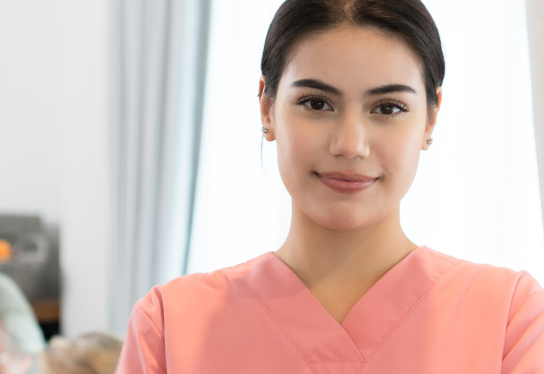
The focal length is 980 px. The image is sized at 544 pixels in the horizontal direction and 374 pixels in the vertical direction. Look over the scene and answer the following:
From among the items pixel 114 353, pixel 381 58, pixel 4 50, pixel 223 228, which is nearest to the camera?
pixel 381 58

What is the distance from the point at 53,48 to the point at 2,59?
274mm

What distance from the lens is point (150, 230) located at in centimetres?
260

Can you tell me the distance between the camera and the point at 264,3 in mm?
2400

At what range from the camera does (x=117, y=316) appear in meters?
2.66

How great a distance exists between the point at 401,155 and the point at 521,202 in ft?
3.42

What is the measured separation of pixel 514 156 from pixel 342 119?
106 centimetres

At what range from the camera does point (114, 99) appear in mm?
2693

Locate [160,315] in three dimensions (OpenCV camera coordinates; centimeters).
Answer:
(-12, 13, 102)

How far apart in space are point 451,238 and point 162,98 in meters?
0.92

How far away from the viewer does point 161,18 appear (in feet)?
8.39

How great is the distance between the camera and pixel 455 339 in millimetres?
979

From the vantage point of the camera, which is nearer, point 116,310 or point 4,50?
point 116,310

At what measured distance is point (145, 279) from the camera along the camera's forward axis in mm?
2585

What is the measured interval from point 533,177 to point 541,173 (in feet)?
0.57

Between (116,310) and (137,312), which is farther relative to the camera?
(116,310)

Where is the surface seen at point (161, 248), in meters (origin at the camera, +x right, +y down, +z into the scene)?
(-0.29, 0.16, 2.55)

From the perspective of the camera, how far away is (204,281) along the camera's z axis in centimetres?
105

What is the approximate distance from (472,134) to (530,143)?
0.12 metres

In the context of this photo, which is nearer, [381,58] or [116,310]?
[381,58]

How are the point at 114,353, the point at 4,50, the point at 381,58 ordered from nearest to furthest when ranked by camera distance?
the point at 381,58 < the point at 114,353 < the point at 4,50

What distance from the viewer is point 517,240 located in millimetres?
1921

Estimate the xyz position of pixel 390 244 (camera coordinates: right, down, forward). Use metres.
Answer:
(0.12, 0.06, 1.03)
